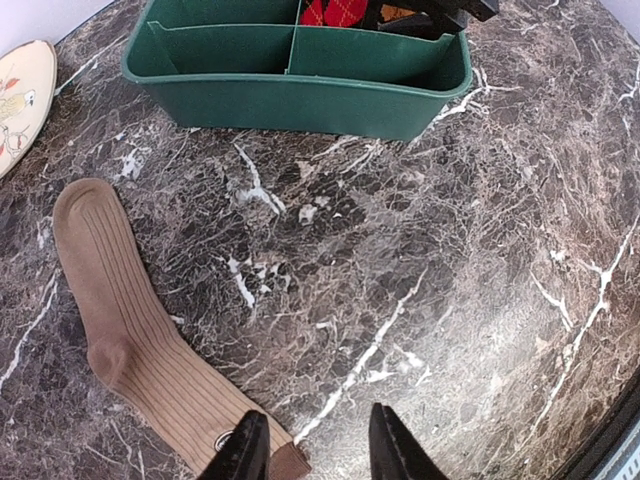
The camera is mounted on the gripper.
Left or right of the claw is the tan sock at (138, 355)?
I'd say left.
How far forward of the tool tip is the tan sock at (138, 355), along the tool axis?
11.5 cm along the approach axis.
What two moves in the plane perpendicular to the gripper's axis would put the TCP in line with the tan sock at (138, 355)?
You'd move 13.8 cm to the left and 9.0 cm down.
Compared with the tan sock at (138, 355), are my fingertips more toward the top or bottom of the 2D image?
The fingertips are nearer the bottom of the 2D image than the tan sock at (138, 355).
